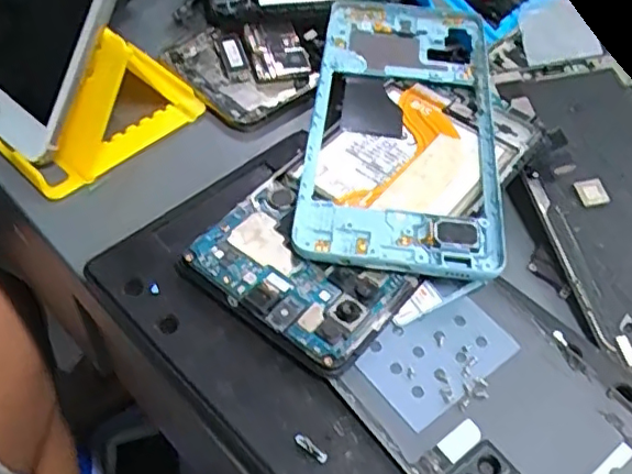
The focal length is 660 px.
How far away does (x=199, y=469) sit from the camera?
0.635 meters

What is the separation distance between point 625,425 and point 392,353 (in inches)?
2.95

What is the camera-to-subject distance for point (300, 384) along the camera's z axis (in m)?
0.208

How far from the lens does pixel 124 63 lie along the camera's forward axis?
249 mm

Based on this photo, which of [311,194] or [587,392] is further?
[311,194]

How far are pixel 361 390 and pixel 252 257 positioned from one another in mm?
58

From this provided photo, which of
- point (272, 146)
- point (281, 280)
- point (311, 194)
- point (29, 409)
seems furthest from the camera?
point (29, 409)

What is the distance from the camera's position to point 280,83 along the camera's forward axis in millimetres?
314

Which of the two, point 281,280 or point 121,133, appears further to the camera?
point 121,133

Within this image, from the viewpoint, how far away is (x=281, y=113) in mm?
305

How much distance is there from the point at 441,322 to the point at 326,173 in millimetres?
70

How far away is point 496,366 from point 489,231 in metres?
0.047

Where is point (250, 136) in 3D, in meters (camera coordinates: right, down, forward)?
(-0.030, -0.045, 0.295)

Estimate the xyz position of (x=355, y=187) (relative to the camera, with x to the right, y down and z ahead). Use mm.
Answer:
(15, -18, 246)

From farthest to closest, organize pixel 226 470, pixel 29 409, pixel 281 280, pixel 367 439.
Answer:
pixel 226 470 → pixel 29 409 → pixel 281 280 → pixel 367 439

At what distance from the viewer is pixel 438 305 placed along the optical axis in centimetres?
22.8

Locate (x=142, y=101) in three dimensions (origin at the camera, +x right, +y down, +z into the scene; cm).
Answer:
(-7.5, -5.8, 28.3)

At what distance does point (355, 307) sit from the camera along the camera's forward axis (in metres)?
0.215

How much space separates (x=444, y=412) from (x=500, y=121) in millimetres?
133

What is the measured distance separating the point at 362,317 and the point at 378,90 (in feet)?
0.372

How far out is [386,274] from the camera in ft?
0.736

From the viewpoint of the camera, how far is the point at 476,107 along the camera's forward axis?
0.279 m

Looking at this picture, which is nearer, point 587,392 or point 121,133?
point 587,392
